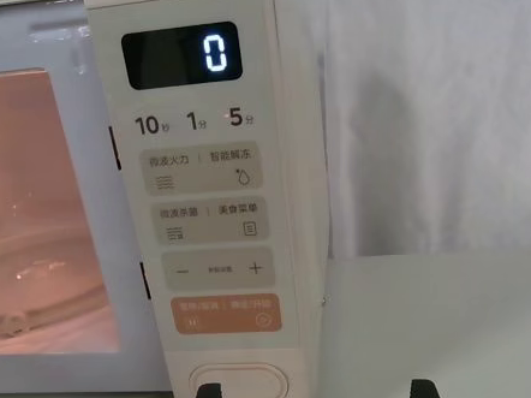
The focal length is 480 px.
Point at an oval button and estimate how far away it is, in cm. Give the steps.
Position in the image: (252, 382)
Endpoints: (190, 384), (287, 384)
Size in the image = 287 - 190 = 97 px
Actual size ≈ 5.6 cm
Depth = focal length * actual size / size in the image = 480 * 5.6 / 97 = 27.7 cm
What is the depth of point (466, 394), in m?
0.305
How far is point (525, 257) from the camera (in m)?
0.478
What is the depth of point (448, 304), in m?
0.410
